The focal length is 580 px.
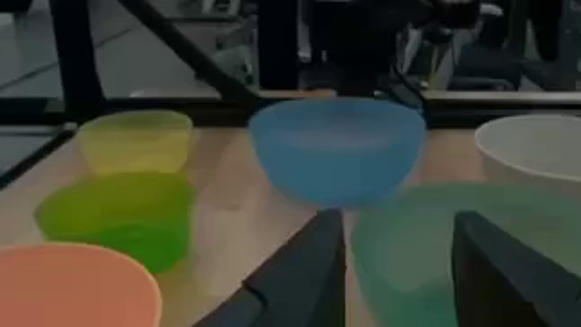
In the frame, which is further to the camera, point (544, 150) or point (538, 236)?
point (544, 150)

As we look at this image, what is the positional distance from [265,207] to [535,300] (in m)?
0.476

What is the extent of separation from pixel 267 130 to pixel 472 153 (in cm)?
24.2

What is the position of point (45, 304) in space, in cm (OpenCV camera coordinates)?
(-14.4, 8.3, 36.0)

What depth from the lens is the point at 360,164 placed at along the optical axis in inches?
20.23

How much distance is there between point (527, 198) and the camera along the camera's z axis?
1.332 ft

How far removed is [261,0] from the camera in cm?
100.7

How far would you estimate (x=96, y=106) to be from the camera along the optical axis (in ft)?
2.520

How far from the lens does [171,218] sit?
48.7cm

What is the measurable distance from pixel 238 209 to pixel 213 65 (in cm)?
26.4

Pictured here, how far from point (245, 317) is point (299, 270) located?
1.5 centimetres

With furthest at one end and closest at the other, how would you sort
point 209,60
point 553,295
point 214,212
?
point 209,60 > point 214,212 > point 553,295

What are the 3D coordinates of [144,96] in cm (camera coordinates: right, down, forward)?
(-20.6, -9.7, 84.9)

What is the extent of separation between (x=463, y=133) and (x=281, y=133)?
25.5 cm

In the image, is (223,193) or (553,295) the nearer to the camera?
(553,295)

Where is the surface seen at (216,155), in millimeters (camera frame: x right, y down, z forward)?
(-81, -10, 666)

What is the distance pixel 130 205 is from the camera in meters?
0.513

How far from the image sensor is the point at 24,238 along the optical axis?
1.646 feet

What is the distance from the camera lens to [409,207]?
1.378 feet

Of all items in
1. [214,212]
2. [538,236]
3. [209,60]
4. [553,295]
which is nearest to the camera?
[553,295]

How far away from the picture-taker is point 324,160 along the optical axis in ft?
1.685

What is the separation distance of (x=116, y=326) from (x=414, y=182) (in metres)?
0.341

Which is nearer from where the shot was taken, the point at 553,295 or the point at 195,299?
the point at 553,295
